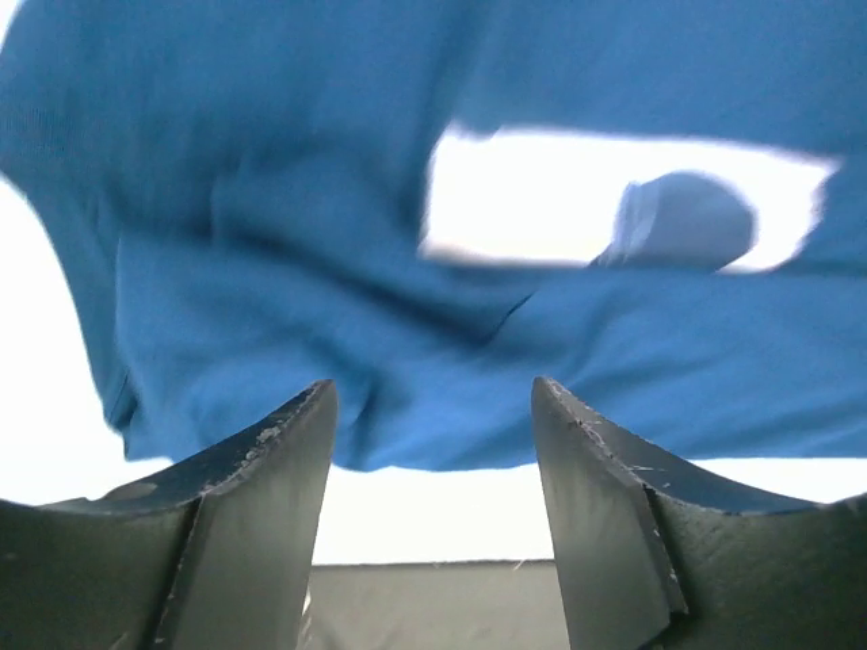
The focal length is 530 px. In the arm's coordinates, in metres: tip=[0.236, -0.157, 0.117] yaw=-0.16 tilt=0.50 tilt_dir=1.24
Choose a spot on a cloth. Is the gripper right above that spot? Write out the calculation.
Cloth: at (221, 159)
Going straight down, the gripper lands at: (409, 279)
Gap right in the image ≈ -0.078 m
Gap up in the image ≈ 0.055 m
Image right, in the arm's axes = (cos(yaw), sin(yaw)) = (cos(-0.16), sin(-0.16)) = (0.987, -0.159)
Image up, in the arm's axes = (-sin(yaw), cos(yaw)) = (0.159, 0.987)
Move = gap right * image right + gap up * image up = -0.078 * (0.987, -0.159) + 0.055 * (0.159, 0.987) = (-0.068, 0.067) m
New position = tip + move = (0.236, -0.157) + (-0.068, 0.067) = (0.168, -0.090) m
Length of the move = sqrt((-0.068)^2 + 0.067^2) = 0.095 m
Lined up (within 0.02 m)? 0.095 >= 0.02, so no
